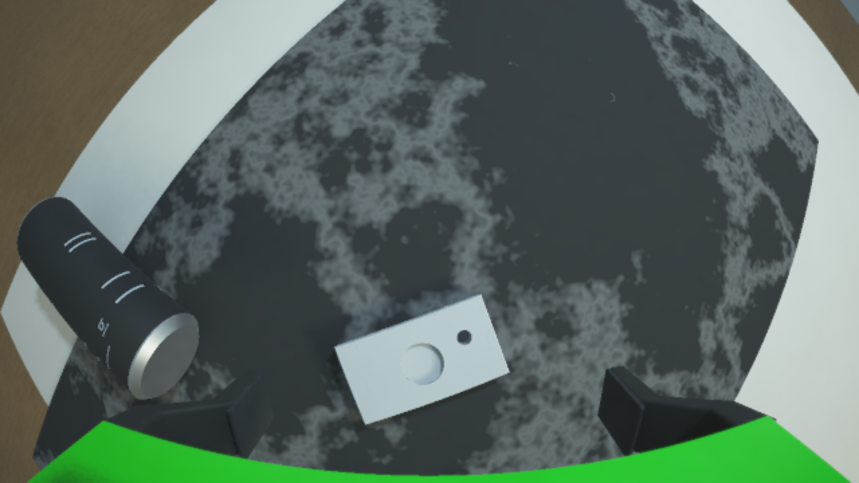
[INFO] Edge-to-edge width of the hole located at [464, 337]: 0.007 m
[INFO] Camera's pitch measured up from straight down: 8°
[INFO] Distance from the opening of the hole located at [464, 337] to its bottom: 0.011 m
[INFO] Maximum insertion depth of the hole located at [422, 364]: 0.003 m
